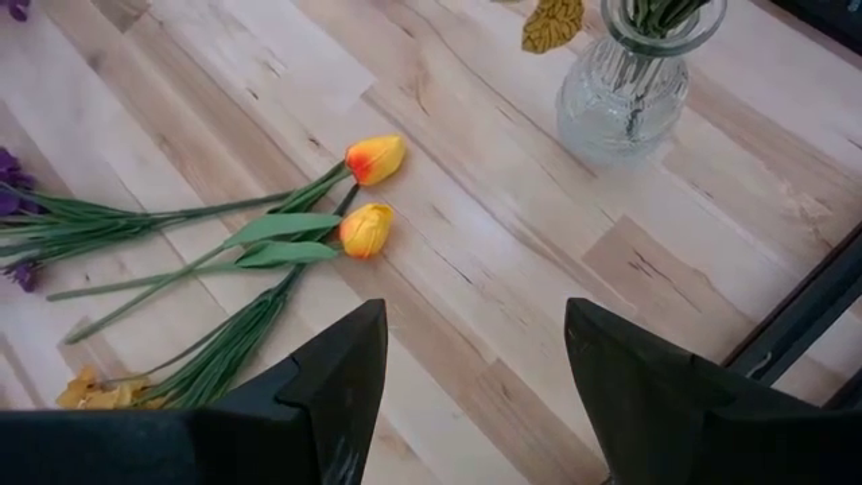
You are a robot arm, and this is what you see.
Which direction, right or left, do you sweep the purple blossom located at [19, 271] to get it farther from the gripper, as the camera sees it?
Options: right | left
left
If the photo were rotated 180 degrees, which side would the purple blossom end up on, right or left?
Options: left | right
right
